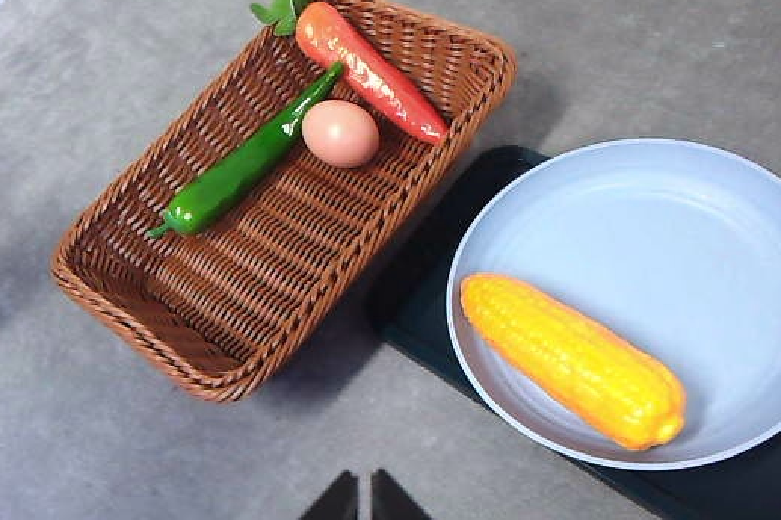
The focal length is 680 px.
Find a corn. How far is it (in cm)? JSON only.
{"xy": [609, 381], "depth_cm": 32.9}
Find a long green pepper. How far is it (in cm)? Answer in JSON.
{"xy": [200, 203], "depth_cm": 46.6}
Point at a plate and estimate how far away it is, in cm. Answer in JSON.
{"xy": [672, 241], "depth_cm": 39.4}
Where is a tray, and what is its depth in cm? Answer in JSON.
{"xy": [757, 508], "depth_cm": 32.7}
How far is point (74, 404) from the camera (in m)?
0.469
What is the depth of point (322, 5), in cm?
48.2
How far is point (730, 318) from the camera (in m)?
0.366
